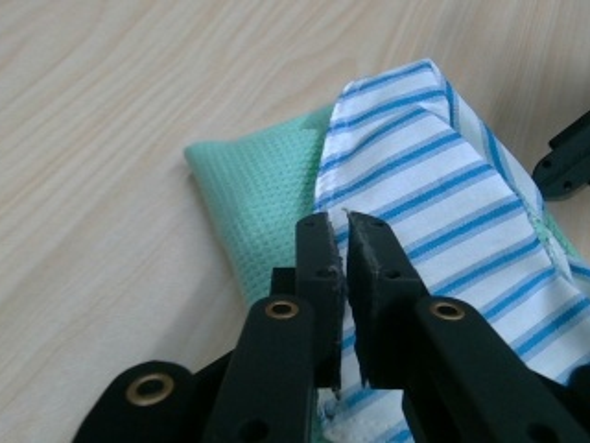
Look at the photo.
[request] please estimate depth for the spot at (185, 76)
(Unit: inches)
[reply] Relative to the camera, the spot at (185, 76) sits at a depth of 8 inches.
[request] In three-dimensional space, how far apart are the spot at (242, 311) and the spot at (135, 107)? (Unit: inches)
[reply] The real-world distance between the spot at (242, 311) and the spot at (135, 107) is approximately 4 inches.
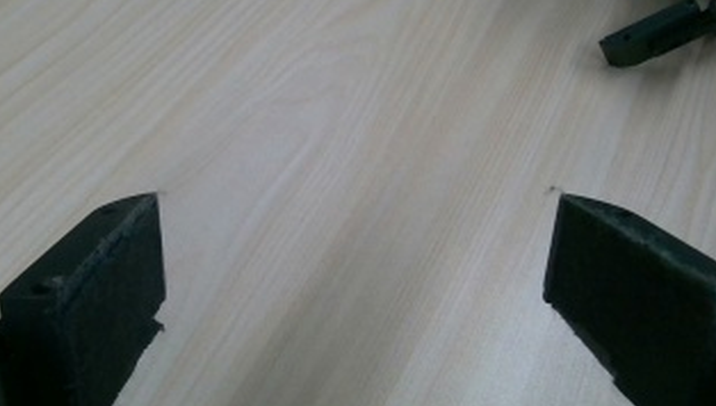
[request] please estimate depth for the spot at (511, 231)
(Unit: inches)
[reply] Relative to the camera, the spot at (511, 231) sits at a depth of 9 inches.
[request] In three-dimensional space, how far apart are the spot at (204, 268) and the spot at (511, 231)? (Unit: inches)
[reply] The real-world distance between the spot at (204, 268) and the spot at (511, 231) is approximately 5 inches.
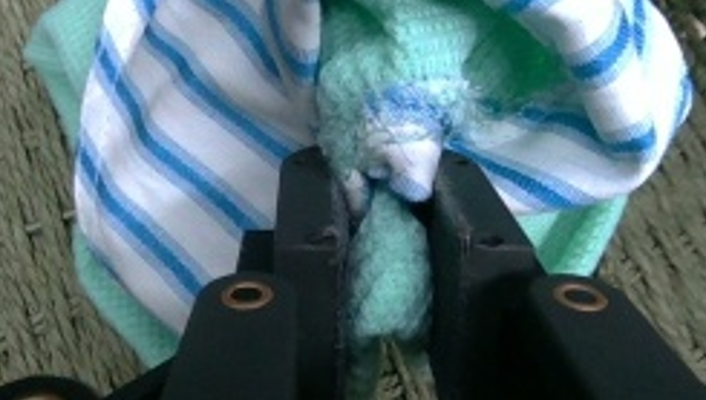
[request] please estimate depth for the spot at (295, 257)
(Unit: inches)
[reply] Relative to the camera, the spot at (295, 257) sits at a depth of 3 inches.
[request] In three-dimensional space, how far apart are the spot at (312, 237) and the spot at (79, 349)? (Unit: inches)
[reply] The real-world distance between the spot at (312, 237) and the spot at (79, 349) is approximately 4 inches.
